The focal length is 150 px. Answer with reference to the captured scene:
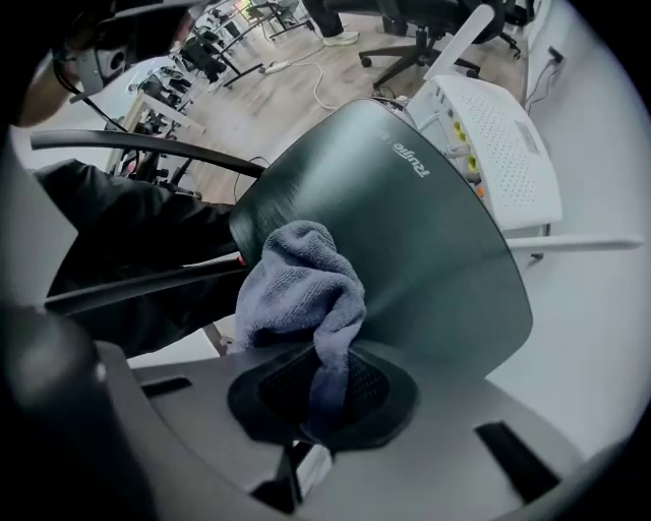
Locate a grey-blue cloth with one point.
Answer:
(300, 289)

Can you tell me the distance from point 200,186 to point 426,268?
140.4cm

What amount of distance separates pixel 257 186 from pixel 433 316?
170 mm

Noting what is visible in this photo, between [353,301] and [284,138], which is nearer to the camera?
[353,301]

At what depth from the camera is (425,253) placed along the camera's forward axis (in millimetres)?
87

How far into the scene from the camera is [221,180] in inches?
31.45

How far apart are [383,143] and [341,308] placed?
117mm

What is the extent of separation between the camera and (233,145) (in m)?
0.777

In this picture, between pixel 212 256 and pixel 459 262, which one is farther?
pixel 212 256

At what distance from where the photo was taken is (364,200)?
0.315ft

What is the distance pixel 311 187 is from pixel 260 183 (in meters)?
0.050

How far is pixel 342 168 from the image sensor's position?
9.9 centimetres

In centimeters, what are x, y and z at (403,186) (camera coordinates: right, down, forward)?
(4.8, -4.7, 8.8)

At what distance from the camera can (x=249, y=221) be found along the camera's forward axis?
12.3 centimetres

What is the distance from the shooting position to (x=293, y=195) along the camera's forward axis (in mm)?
111

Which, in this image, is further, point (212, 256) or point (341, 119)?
point (212, 256)

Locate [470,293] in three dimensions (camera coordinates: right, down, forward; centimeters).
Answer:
(9.3, 2.2, 7.9)

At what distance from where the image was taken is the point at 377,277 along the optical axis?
0.315 feet
